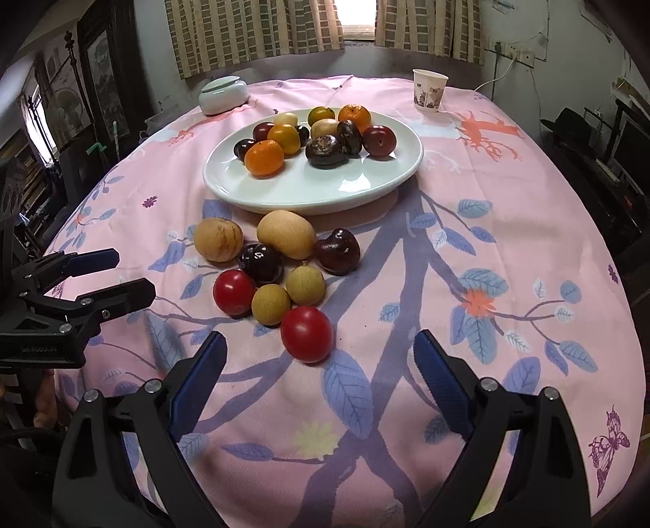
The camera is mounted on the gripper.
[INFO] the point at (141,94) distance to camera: 1028 millimetres
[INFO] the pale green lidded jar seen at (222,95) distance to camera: 485 millimetres
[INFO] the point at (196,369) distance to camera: 79 millimetres
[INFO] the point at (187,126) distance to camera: 506 millimetres
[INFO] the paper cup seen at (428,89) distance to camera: 361 millimetres
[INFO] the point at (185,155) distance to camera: 369 millimetres
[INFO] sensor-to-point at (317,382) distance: 138 millimetres
